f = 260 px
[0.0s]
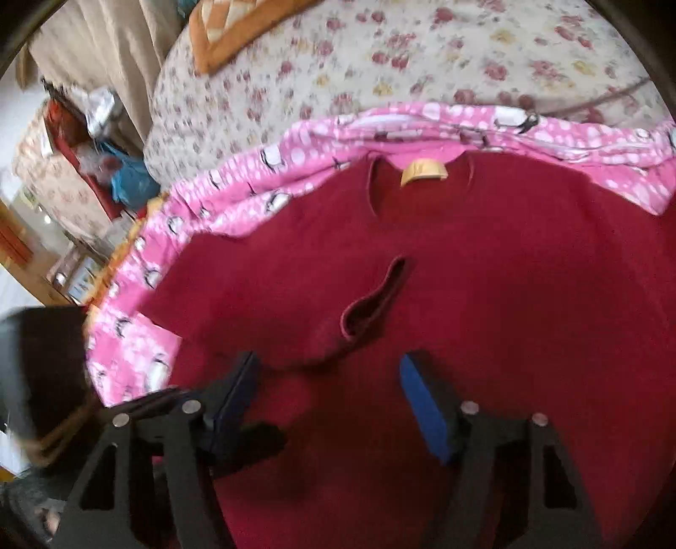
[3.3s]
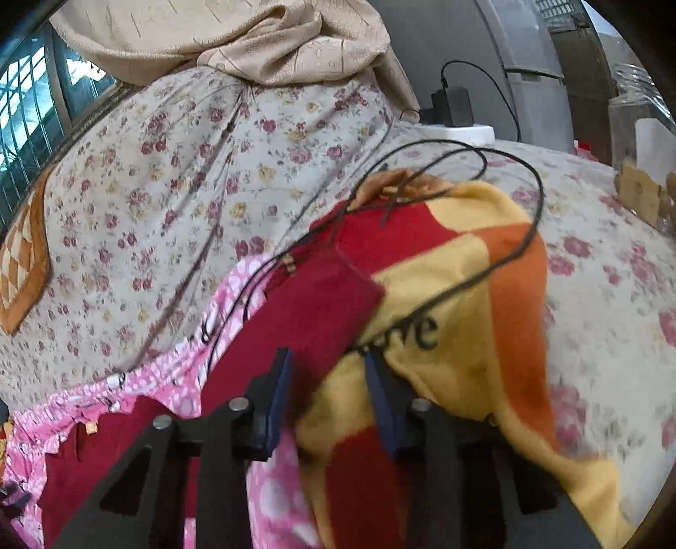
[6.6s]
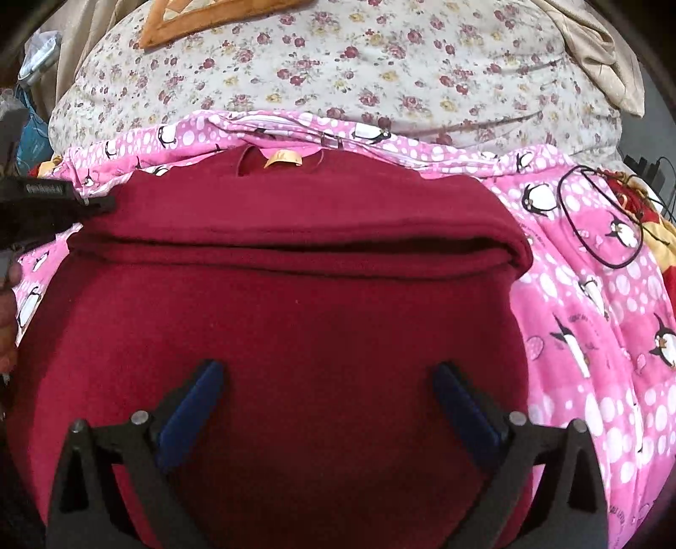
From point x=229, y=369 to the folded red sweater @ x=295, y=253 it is 7 centimeters.
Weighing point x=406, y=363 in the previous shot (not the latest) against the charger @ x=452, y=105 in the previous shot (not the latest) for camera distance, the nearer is point x=406, y=363 in the previous shot (not the latest).
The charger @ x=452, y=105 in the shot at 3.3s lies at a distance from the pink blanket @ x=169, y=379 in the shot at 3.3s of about 58 centimeters.
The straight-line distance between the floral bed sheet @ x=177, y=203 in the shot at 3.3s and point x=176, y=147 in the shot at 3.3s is 10 centimeters.
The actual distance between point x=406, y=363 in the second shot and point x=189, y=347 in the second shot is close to 31 centimeters.
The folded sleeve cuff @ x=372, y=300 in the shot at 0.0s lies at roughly 14 centimeters from the camera.
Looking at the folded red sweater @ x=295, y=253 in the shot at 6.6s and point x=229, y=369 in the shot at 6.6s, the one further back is the folded red sweater @ x=295, y=253 in the shot at 6.6s.
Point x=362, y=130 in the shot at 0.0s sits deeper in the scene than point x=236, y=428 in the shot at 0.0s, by 17 centimeters.
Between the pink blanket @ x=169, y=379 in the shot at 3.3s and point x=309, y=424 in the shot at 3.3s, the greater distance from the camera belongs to the pink blanket @ x=169, y=379 in the shot at 3.3s.
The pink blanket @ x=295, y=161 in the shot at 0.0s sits 32 centimeters from the camera.
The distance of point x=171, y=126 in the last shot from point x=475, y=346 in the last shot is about 46 centimeters.
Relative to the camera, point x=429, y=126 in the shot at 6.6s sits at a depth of 28 centimeters.
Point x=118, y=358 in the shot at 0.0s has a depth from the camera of 34 centimeters.
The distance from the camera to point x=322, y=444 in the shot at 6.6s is 8 centimeters.
